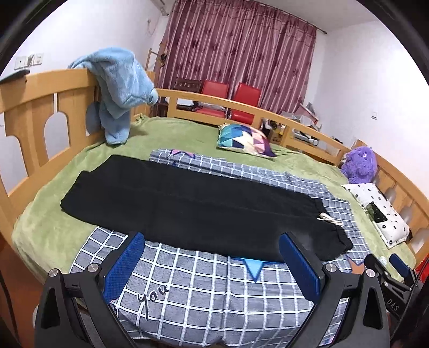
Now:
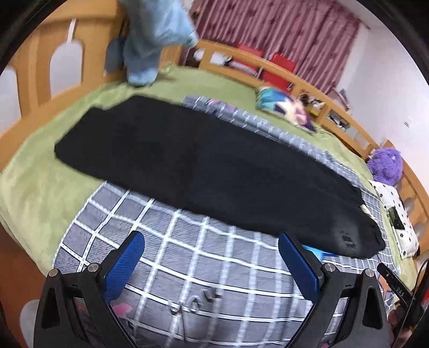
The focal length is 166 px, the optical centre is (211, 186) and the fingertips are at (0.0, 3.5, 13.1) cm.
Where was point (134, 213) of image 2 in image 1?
[118, 243]
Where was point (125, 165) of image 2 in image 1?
[110, 214]
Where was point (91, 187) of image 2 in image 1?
[90, 229]
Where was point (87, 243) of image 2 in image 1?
[90, 261]
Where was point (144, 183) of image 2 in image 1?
[123, 225]
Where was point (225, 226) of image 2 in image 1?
[191, 251]
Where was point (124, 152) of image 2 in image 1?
[109, 205]
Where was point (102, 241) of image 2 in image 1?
[99, 259]
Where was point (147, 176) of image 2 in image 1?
[125, 220]
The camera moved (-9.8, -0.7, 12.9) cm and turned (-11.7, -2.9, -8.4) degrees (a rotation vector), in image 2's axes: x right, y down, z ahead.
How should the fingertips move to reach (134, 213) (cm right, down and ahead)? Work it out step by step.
Match in image 1: (118, 243)
Lens distortion: too large to triangulate
Depth by eye ≈ 21.1 cm
Right of the camera ≈ -10.8 cm
Down from the camera ≈ 3.7 cm
From the fingertips = (right, down, depth) - fingertips = (-10.8, 3.7, 21.1) - (0.0, 3.5, 13.1) = (-10.8, 0.2, 8.0) cm
Is that point where the fingertips would close? no
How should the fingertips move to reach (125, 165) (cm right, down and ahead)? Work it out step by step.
Match in image 1: (110, 214)
Lens distortion: too large to triangulate
Depth by eye ≈ 25.0 cm
Right of the camera ≈ -14.4 cm
Down from the camera ≈ -3.5 cm
From the fingertips = (right, down, depth) - fingertips = (-14.4, -3.5, 25.0) - (0.0, 3.5, 13.1) = (-14.4, -7.0, 11.9) cm
Is that point where the fingertips would close? no
